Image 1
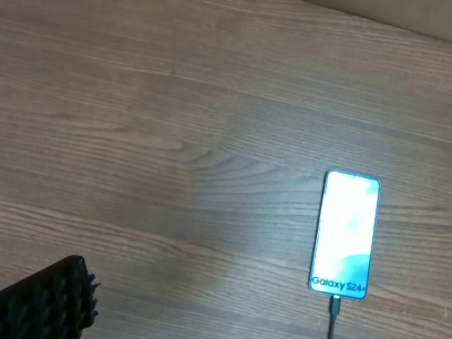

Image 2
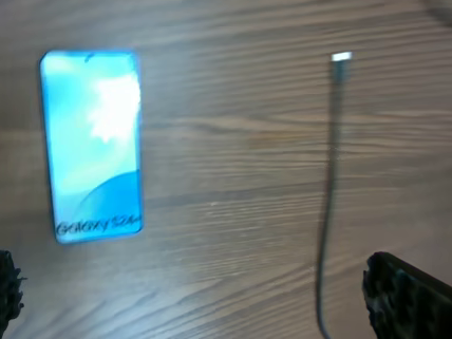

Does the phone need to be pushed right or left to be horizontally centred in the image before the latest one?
Left.
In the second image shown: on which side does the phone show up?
Left.
